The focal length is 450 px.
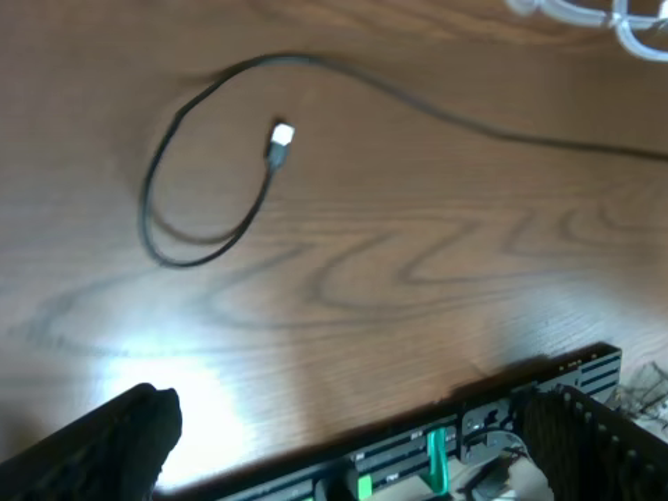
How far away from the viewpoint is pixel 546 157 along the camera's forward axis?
504 millimetres

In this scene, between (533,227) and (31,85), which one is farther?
(533,227)

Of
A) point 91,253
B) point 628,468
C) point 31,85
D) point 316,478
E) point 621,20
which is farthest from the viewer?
point 621,20

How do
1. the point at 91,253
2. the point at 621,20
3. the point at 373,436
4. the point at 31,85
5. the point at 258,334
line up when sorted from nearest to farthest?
1. the point at 31,85
2. the point at 91,253
3. the point at 258,334
4. the point at 373,436
5. the point at 621,20

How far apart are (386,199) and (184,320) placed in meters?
0.205

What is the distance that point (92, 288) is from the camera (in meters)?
0.330

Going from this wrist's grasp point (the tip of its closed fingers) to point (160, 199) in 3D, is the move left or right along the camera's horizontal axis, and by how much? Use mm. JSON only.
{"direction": "left", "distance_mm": 131}

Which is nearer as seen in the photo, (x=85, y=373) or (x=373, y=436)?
(x=85, y=373)

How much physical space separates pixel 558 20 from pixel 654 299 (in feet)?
1.489

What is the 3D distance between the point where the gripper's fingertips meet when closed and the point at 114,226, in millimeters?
288

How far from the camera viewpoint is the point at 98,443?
0.076 m

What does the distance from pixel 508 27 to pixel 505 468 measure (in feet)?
1.692

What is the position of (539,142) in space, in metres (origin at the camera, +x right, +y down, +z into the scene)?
(0.230, -0.121, 0.495)

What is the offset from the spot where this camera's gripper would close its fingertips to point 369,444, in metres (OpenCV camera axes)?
(0.032, 0.160, 0.354)

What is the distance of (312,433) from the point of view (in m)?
0.438

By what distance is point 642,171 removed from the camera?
1.936 ft

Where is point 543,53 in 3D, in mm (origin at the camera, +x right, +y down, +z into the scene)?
(225, -212, 473)

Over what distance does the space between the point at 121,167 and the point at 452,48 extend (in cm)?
30.9

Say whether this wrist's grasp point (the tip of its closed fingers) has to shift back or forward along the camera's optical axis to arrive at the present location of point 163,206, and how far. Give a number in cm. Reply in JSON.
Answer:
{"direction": "forward", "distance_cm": 24.5}

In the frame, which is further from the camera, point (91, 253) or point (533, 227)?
point (533, 227)

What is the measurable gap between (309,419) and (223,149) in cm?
26.0

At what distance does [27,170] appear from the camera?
30.0 centimetres

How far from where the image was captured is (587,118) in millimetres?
523

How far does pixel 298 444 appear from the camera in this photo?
433 millimetres

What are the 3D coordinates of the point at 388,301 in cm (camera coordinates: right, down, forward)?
(5.5, 5.0, 44.6)

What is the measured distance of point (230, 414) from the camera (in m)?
0.396

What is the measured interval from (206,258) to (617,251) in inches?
21.41
